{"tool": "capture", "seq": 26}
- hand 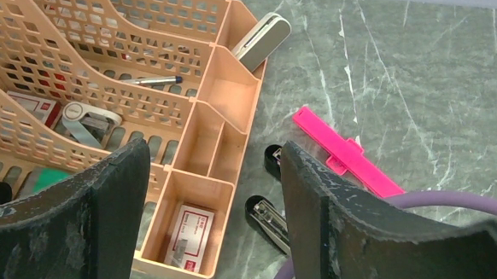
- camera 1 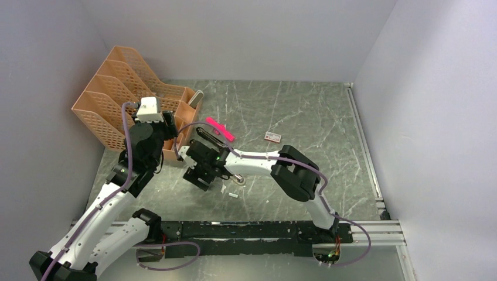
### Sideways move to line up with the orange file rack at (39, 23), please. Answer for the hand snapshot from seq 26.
Left by 17.6 centimetres

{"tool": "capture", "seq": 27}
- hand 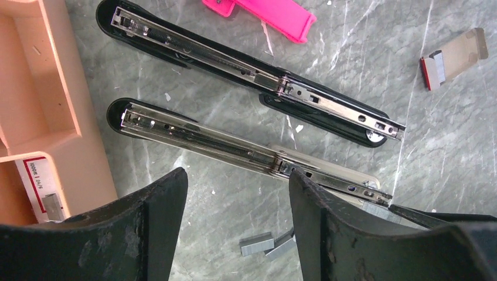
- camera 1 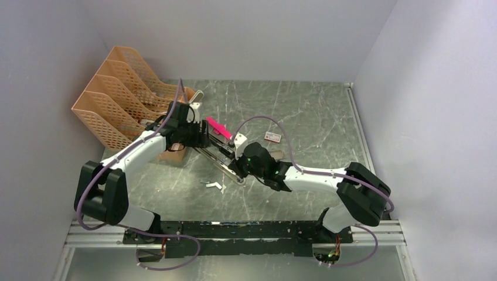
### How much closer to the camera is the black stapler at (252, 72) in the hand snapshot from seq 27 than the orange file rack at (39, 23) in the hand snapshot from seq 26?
14.2 centimetres

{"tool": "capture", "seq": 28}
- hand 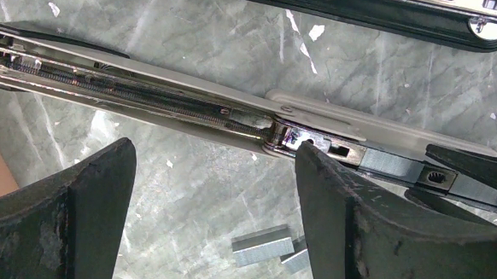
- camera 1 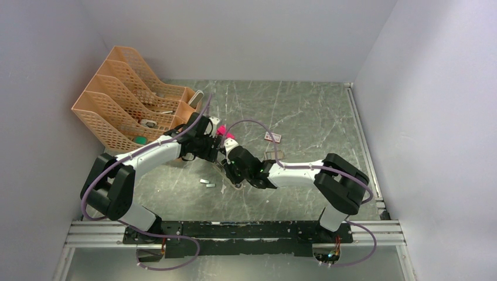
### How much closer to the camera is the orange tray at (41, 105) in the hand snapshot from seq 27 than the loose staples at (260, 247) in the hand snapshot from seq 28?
3.9 centimetres

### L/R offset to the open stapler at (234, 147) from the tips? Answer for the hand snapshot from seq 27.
Left by 0.6 centimetres

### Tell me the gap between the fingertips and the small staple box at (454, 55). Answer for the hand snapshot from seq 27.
30.8 centimetres

